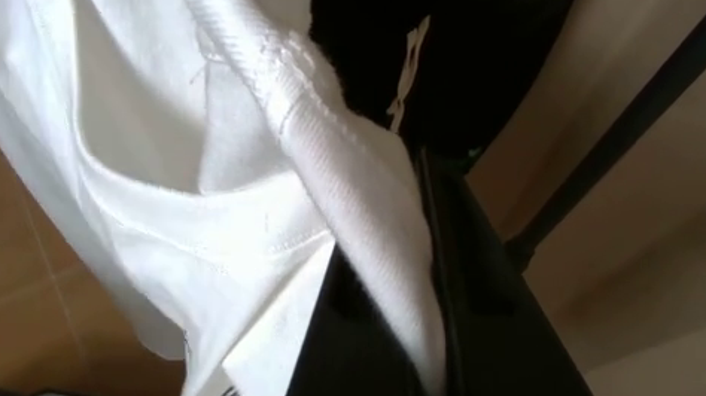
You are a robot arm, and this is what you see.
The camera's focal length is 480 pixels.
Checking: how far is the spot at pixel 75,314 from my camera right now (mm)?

1080 millimeters

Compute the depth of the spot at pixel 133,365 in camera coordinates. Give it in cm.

105.2 centimeters

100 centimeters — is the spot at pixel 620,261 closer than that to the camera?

Yes

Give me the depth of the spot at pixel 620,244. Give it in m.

0.719 meters

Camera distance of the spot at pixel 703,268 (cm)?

60.3 centimeters

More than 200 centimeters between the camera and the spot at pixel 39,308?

No

